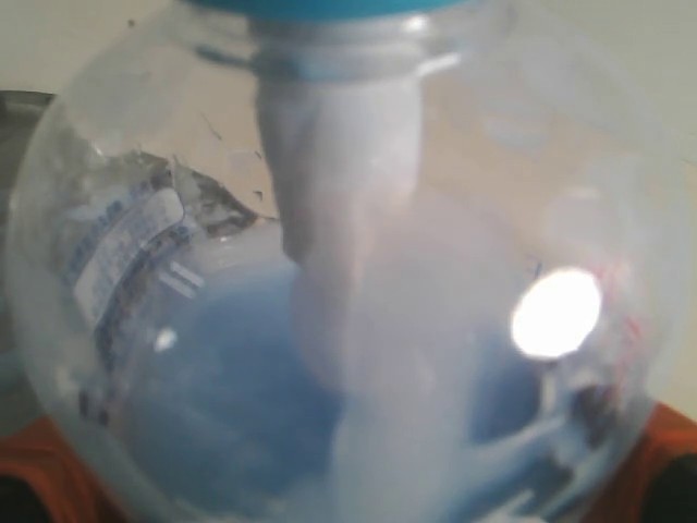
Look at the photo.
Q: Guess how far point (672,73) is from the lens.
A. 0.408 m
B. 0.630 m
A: A
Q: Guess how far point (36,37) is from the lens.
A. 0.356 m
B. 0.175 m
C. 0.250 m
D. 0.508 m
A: A
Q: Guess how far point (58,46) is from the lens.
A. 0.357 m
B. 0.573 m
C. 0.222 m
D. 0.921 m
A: A
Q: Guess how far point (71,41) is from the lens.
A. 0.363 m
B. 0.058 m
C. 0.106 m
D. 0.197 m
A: A
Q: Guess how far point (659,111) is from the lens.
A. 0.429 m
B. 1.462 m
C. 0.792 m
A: A
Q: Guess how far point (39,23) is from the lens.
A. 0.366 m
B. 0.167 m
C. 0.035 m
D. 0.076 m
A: A
